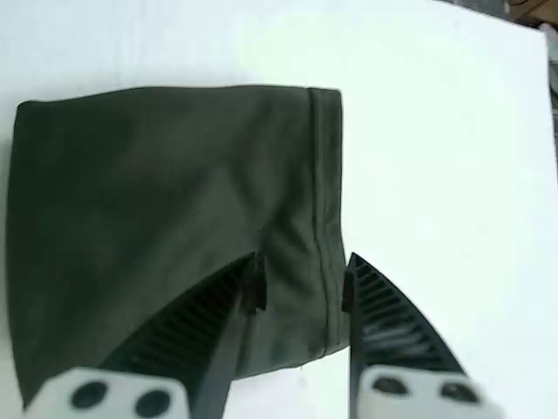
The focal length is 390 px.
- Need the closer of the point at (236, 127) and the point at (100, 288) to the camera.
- The point at (100, 288)
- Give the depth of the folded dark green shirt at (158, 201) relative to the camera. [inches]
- 7.7 inches
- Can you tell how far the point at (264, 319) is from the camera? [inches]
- 7.9 inches
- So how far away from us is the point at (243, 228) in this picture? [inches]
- 8.3 inches
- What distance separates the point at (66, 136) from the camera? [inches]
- 7.5 inches
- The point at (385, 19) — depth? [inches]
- 12.9 inches
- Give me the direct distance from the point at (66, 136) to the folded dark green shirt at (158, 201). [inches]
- 2.1 inches
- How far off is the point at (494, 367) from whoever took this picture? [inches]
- 12.4 inches
